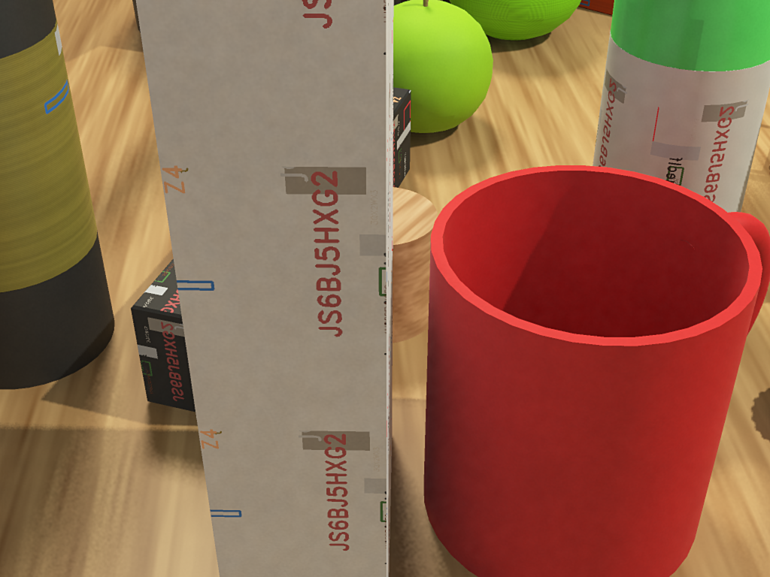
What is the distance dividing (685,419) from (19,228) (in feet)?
0.67

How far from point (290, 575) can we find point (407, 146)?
0.843ft

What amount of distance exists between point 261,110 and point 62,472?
188mm

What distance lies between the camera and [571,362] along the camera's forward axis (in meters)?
0.23

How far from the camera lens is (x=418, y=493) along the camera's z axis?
1.026 feet

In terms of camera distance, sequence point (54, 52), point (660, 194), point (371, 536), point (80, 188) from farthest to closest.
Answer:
point (80, 188) > point (54, 52) > point (660, 194) > point (371, 536)

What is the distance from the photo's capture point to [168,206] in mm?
184

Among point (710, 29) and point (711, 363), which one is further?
point (710, 29)

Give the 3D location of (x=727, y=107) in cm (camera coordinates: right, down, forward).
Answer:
(10.9, -5.7, 33.0)

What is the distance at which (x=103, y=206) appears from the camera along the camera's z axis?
0.45m

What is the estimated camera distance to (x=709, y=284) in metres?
0.28

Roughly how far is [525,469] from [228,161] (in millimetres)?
118

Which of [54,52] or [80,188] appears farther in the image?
[80,188]

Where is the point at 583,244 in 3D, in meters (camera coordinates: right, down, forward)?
(0.058, -0.013, 0.304)

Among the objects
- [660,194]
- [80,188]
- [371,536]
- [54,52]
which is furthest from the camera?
[80,188]

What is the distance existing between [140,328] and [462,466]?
11.7cm

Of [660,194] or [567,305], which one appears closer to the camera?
[660,194]

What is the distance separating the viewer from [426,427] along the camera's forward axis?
0.955 feet

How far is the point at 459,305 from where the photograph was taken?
0.801ft

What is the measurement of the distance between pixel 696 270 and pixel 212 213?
0.503 feet

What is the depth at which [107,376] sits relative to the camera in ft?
1.17

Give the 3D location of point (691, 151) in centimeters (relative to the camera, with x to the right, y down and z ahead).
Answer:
(10.0, -4.5, 33.9)

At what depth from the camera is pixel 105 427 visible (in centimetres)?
33.6
